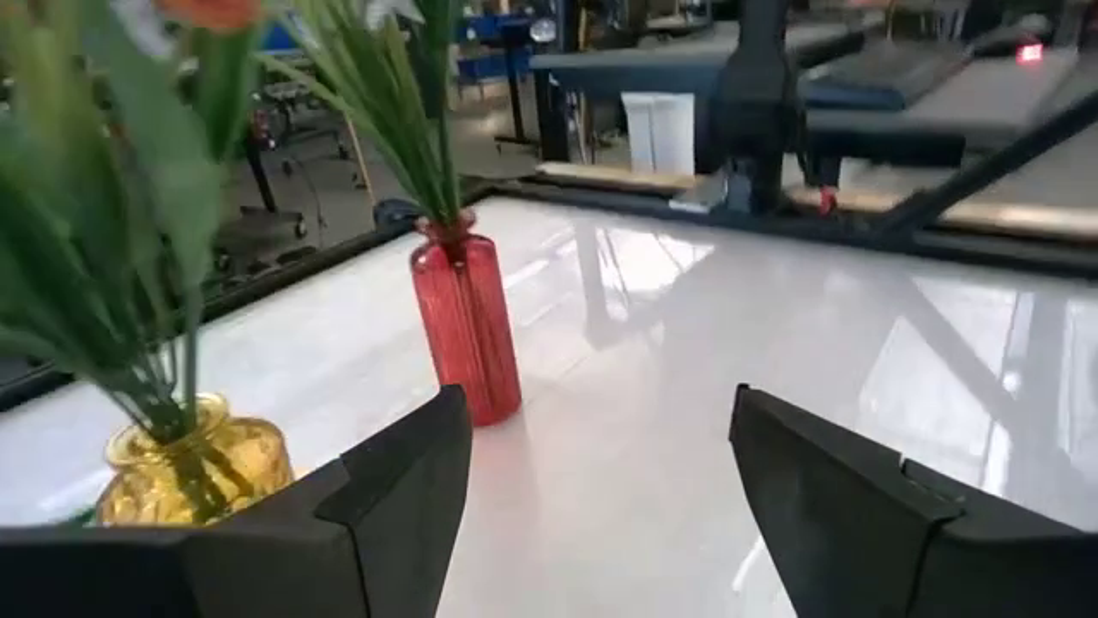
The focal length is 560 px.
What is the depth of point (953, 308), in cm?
42.2
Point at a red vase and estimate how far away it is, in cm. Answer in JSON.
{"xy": [455, 263], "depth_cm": 32.4}
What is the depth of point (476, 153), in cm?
443.7
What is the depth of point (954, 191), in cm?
46.0
